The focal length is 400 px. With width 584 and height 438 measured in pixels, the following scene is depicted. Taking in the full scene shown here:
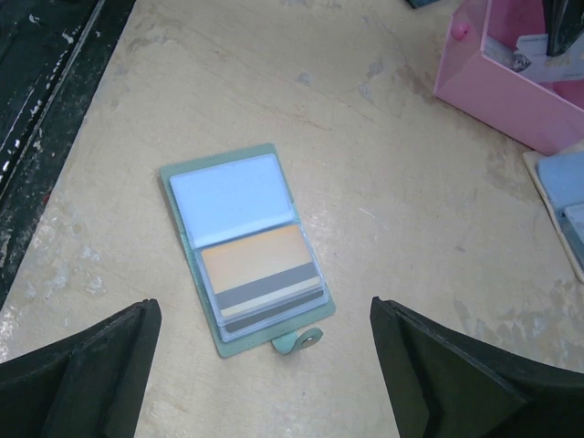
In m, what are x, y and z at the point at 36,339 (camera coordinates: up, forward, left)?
(-0.083, 0.259, 0.175)

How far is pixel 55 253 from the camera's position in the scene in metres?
0.281

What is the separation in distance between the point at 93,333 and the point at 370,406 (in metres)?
0.274

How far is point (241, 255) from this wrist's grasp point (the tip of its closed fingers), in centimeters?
17.1

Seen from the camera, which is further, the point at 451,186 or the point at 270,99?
the point at 451,186

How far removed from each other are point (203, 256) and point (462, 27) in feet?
1.290

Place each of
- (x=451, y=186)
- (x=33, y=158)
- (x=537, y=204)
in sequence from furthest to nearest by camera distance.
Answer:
1. (x=537, y=204)
2. (x=451, y=186)
3. (x=33, y=158)

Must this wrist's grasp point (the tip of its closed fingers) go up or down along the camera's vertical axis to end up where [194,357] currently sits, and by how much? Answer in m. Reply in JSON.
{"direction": "down", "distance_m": 0.065}

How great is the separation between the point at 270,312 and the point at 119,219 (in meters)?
0.139

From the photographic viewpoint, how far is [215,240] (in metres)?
0.315

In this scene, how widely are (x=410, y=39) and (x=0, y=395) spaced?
53.0 centimetres

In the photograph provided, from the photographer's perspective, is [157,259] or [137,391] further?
[157,259]

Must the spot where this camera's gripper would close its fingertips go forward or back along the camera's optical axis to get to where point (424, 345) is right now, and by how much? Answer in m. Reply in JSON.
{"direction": "back", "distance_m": 0.043}

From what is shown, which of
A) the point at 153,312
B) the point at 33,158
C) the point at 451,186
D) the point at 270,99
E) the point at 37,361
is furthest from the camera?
the point at 451,186

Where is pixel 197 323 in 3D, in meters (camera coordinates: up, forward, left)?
(-0.080, 0.297, 0.072)

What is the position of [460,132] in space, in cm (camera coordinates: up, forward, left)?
(9.8, 46.2, -19.1)

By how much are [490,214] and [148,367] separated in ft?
1.321

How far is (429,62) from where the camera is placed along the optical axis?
48.7cm

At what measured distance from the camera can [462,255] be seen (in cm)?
40.3

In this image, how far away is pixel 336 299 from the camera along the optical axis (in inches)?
13.45

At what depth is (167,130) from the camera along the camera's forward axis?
344mm

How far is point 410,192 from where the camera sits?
40.8 cm

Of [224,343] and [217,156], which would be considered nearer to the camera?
[224,343]

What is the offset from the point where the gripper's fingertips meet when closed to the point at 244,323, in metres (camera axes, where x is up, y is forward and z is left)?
(-0.041, 0.151, 0.026)

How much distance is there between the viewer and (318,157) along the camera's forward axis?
0.386m

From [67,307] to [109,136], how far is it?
0.470 feet

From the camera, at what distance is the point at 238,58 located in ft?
1.298
